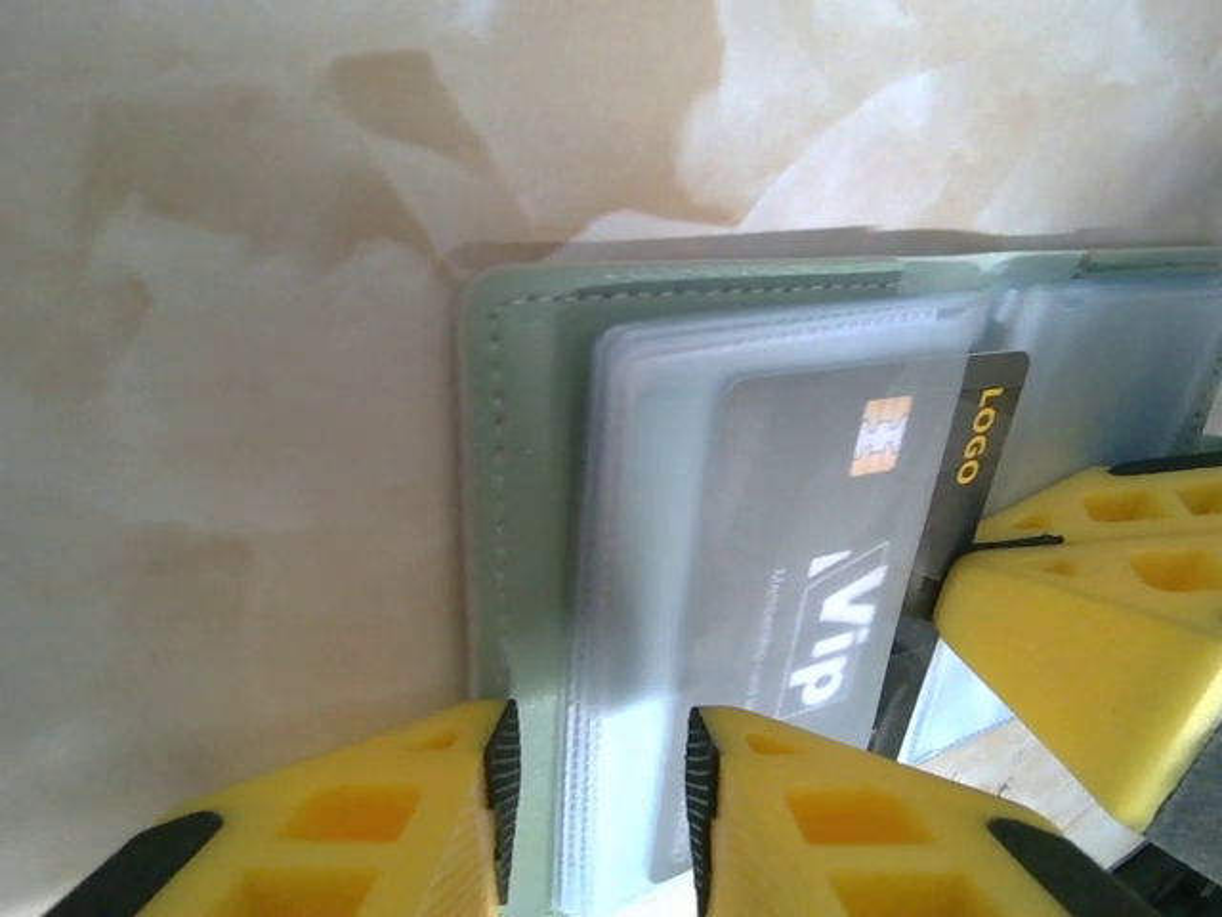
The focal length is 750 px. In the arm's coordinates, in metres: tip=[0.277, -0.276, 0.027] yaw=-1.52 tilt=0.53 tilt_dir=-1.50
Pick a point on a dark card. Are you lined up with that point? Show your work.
Dark card: at (841, 553)
Where the gripper would land: (585, 714)
Offset right in the picture ≈ 0.040 m
Offset up in the picture ≈ 0.015 m
Picture right, in the arm's axes = (cos(yaw), sin(yaw)) = (cos(-1.52), sin(-1.52)) = (0.051, -0.999)
Picture up, in the arm's axes = (-sin(yaw), cos(yaw)) = (0.999, 0.051)
Move = offset right · picture right + offset up · picture up = 0.040 · (0.051, -0.999) + 0.015 · (0.999, 0.051) = (0.017, -0.039) m
New position = tip + move = (0.277, -0.276) + (0.017, -0.039) = (0.294, -0.315) m
Distance to move = √(0.017² + (-0.039)²) = 0.043 m
Lined up (within 0.02 m)? 0.043 ≥ 0.02, so no
